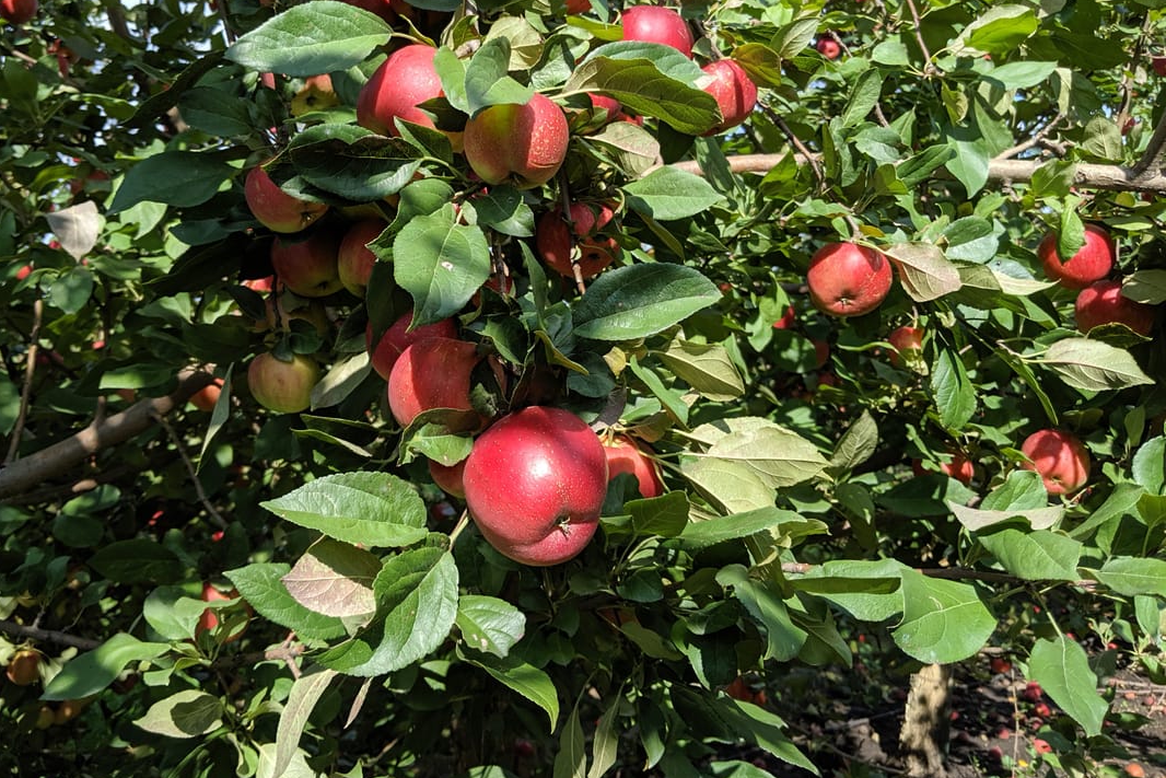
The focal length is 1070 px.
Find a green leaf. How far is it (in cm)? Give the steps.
Pixel: (358, 509)
Opposite edges: (263, 502), (426, 515)
Span in the image = sqrt((426 - 263)^2 + (515 - 502)^2) = 164 px
Actual span: about 7.8 cm
Distance = focal length * actual span / span in the image = 1070 * 7.8 / 164 = 50.9 cm
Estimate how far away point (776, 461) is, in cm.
67.2
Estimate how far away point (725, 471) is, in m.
0.661
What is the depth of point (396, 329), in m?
0.609
